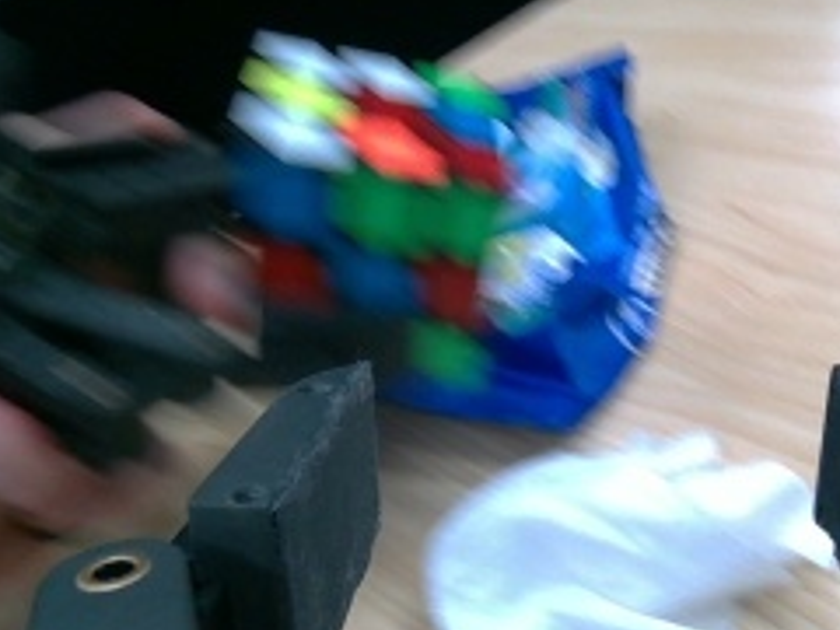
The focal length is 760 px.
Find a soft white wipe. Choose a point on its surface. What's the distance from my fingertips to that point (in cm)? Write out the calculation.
Where the fingertips would meet: pixel (596, 429), depth ~ 11.2 cm
Soft white wipe: pixel (596, 558), depth ~ 19.1 cm
Ahead = object depth - fingertip depth = 19.1 - 11.2 = 7.9 cm
Right of the fingertips ~ 0.6 cm
Down from the fingertips ~ 3.8 cm
Total distance = sqrt(ahead**2 + right**2 + down**2) = sqrt(7.9**2 + 0.6**2 + 3.8**2) = 8.8 cm
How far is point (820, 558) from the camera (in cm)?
20.3
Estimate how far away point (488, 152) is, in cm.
18.3
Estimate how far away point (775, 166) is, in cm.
34.2
